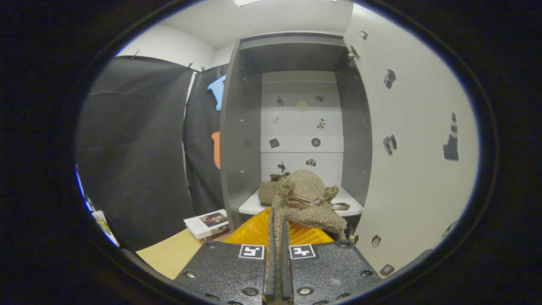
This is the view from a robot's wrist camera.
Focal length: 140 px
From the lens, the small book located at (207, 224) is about 51.4 centimeters away.
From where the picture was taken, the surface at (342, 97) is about 46.7 centimeters away.
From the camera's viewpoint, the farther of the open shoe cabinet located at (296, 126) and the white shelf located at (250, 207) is the open shoe cabinet.
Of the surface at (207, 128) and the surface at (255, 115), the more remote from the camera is the surface at (207, 128).
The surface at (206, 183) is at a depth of 89.0 centimeters.
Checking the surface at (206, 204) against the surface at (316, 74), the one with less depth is the surface at (316, 74).
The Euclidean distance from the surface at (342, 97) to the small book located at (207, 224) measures 86.4 centimeters.
